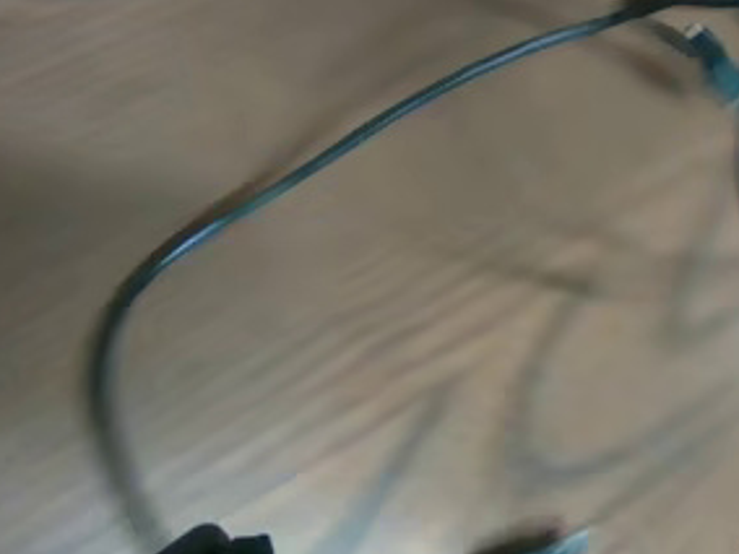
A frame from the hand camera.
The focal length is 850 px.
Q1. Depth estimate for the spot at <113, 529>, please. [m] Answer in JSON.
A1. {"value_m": 0.267}

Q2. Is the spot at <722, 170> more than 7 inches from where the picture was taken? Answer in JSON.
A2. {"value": true}

